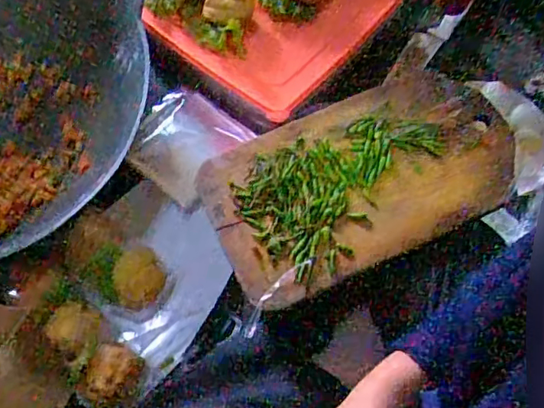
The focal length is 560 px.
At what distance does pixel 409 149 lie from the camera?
56.5 centimetres

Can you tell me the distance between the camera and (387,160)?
0.56 metres

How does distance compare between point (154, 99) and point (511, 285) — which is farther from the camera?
point (154, 99)

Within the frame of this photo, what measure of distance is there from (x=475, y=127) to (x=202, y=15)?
34.7 cm

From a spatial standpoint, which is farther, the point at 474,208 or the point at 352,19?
the point at 352,19

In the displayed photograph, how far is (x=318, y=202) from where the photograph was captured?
1.777 ft

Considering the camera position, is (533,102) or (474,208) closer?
(474,208)

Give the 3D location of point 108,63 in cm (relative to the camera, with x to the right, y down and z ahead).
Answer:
(-19.7, -17.0, 67.2)

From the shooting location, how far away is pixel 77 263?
60.3cm

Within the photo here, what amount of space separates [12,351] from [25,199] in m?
0.18

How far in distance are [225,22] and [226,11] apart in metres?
0.01

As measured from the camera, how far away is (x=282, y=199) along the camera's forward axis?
1.778 ft

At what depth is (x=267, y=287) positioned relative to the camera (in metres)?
0.52

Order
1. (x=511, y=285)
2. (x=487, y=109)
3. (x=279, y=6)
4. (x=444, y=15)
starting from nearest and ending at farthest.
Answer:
(x=511, y=285), (x=487, y=109), (x=279, y=6), (x=444, y=15)

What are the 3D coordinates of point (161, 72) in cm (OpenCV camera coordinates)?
(-13.7, -16.3, 68.8)

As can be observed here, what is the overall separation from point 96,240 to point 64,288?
0.201 feet

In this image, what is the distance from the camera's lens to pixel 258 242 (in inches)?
20.99

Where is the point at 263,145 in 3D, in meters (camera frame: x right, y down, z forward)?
(-0.008, -0.060, 0.572)

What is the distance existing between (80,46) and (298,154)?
1.039ft

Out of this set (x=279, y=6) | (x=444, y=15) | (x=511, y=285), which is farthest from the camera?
(x=444, y=15)

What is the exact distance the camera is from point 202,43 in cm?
67.2

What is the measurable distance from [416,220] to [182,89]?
1.133 ft

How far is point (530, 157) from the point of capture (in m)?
0.71
